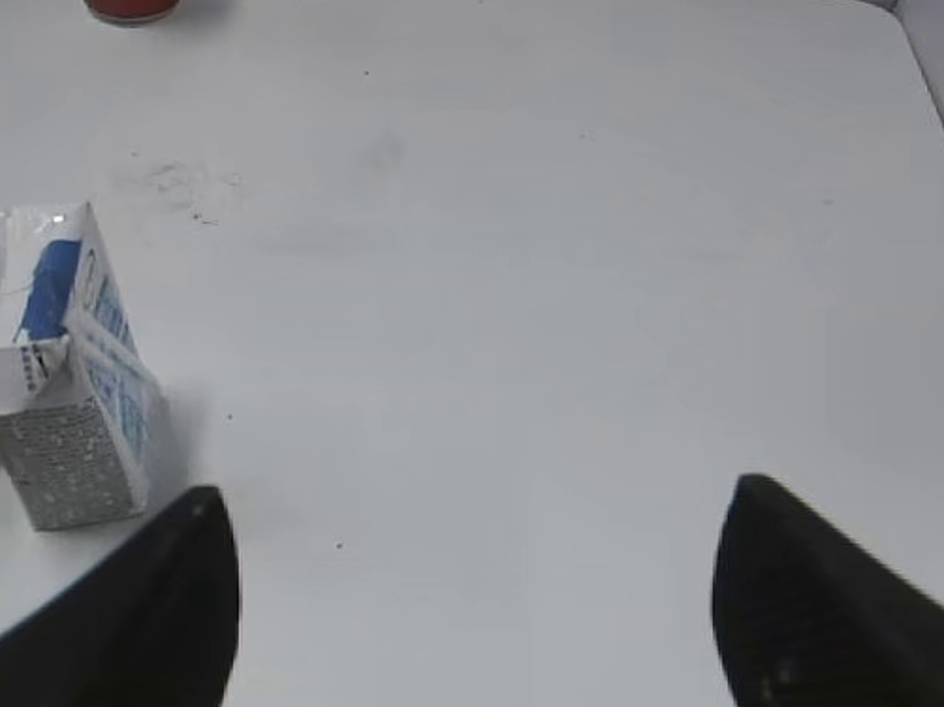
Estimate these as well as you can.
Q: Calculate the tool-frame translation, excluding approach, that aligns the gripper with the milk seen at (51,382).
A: Left: 5.2 in, then down: 2.0 in
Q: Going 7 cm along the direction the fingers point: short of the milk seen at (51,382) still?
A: Yes
